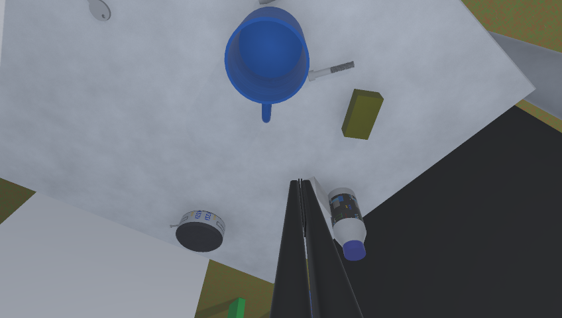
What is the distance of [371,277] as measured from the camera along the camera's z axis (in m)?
0.660

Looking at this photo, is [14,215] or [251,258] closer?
[251,258]

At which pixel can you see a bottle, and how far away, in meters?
(347,222), 0.381 meters

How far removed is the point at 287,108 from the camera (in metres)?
0.358

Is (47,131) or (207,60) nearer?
(207,60)

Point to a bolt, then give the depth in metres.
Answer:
(329, 70), 0.317 metres

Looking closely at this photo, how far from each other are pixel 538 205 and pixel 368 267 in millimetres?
375

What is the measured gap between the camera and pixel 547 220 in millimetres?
430

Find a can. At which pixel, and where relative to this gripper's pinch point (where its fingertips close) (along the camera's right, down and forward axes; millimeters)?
(201, 231), offset (-153, 110, 295)

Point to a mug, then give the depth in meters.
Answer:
[268,57], 0.315 meters

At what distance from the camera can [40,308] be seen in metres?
0.948

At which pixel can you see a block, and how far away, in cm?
(362, 114), 33.7 cm

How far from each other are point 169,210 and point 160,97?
0.223 m

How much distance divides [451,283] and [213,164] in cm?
50.0

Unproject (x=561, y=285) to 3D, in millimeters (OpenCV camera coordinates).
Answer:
(410, 185, 382)

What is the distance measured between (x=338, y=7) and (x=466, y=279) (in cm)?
52.1

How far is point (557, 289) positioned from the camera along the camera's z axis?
384mm

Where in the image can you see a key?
(99, 10)

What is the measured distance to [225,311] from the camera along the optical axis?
2207 mm

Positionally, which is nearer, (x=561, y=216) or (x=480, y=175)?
(x=561, y=216)

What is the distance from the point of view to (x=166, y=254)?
1.355 m

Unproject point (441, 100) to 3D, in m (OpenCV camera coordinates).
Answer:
(0.214, -0.078, 0.348)

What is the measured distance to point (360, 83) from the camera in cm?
33.6
